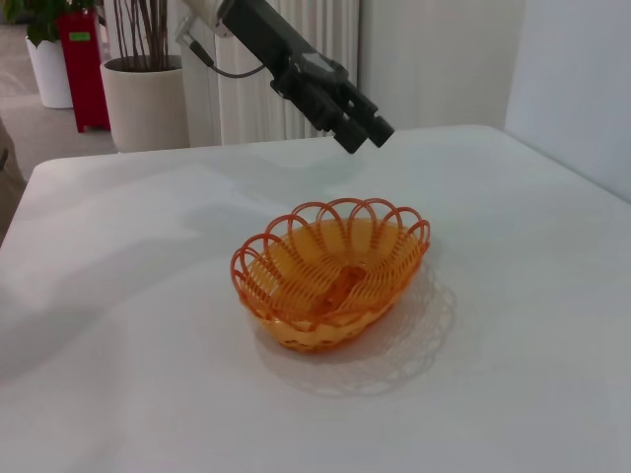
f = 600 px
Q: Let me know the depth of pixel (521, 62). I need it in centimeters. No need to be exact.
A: 77 centimeters, roughly.
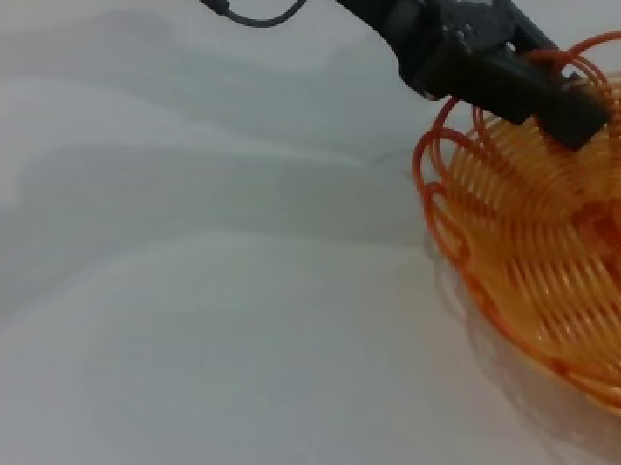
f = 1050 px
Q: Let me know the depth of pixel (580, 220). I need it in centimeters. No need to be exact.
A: 39 centimeters, roughly.
